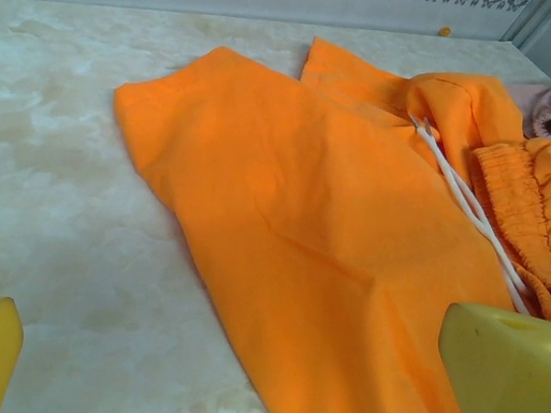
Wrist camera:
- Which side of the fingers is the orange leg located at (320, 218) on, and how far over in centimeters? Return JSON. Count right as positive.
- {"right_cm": 6.4}
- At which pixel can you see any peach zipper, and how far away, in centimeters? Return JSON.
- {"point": null, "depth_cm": null}
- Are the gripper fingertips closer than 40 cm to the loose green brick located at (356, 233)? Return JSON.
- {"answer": null}
